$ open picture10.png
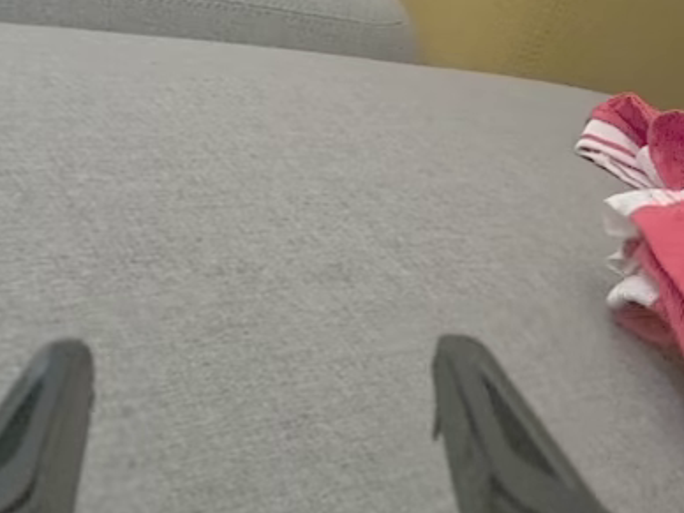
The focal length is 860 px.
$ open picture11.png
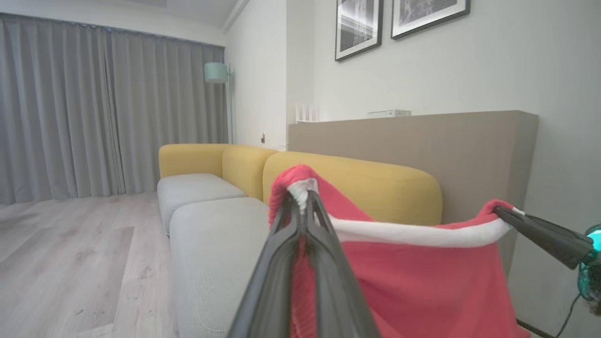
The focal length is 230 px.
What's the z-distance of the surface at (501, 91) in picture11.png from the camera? 93.1 centimetres
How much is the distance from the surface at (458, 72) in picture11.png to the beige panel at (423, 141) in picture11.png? 43.7 centimetres
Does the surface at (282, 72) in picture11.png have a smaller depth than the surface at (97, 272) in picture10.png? no
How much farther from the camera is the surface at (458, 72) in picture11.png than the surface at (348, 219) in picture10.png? 80.0 centimetres
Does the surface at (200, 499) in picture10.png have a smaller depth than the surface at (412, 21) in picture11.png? yes
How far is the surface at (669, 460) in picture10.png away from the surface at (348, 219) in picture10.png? 11.2 centimetres
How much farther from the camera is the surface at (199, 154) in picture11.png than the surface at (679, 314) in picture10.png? 237.5 centimetres
